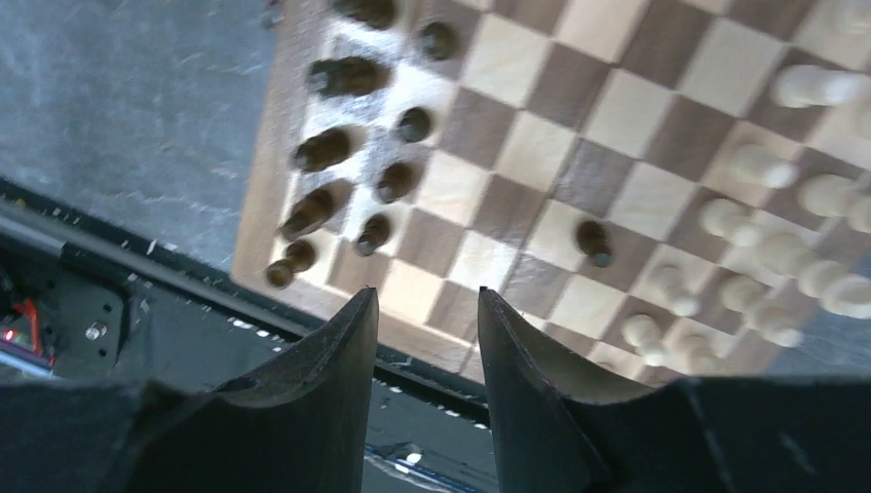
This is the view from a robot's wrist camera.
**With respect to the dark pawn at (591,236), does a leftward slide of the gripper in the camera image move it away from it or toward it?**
away from it

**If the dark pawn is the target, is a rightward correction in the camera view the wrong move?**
no

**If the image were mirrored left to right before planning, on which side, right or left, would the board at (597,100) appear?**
left

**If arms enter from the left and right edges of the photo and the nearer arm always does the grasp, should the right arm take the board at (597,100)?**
yes

